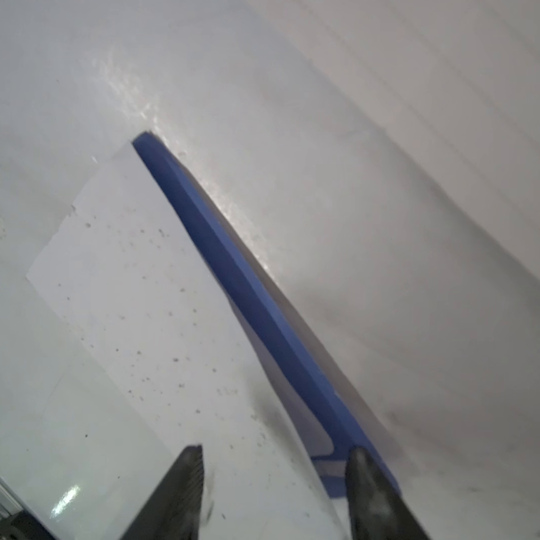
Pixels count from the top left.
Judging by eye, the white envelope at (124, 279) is 11.7 cm from the camera.
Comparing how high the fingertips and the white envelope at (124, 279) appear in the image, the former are lower.
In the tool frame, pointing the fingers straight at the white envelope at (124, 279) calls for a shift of 5.2 cm to the left and 3.5 cm up.
